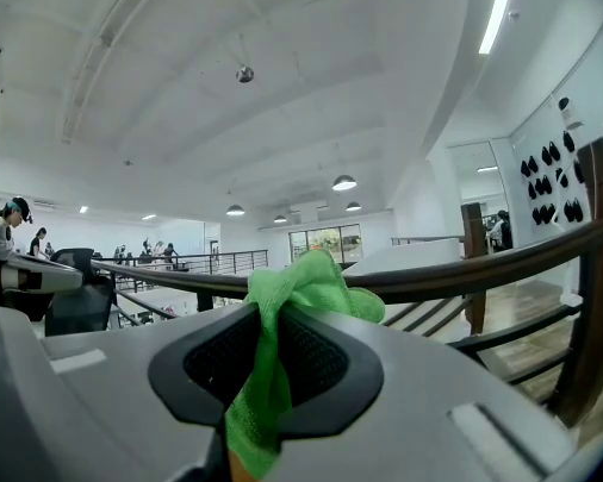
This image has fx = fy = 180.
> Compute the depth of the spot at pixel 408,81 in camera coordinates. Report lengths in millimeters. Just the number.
1522
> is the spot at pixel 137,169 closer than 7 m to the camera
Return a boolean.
True
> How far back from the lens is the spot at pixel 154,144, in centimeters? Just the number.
271.5
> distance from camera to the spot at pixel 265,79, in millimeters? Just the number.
1976
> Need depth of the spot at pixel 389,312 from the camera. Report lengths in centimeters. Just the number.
175.8
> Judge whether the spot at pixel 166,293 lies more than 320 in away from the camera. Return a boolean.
False
